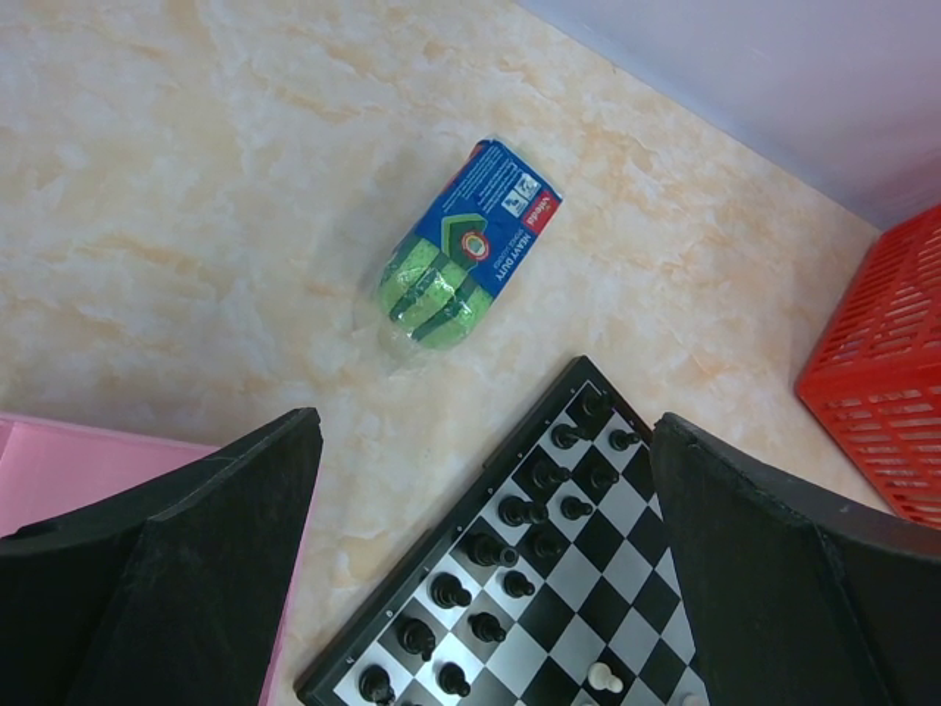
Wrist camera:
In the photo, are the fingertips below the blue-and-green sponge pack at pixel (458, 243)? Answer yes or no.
Yes.
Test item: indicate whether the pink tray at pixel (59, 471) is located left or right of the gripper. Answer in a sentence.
Measured against the claw, the pink tray at pixel (59, 471) lies left.
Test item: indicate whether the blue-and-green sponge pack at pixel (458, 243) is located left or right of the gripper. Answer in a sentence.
Measured against the claw, the blue-and-green sponge pack at pixel (458, 243) lies left.
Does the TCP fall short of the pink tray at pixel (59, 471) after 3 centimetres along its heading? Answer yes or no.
Yes
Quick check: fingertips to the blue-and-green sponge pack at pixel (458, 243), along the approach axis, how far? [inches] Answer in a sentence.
Only counting the approach direction, the blue-and-green sponge pack at pixel (458, 243) is forward of the fingertip plane by 7.1 inches.
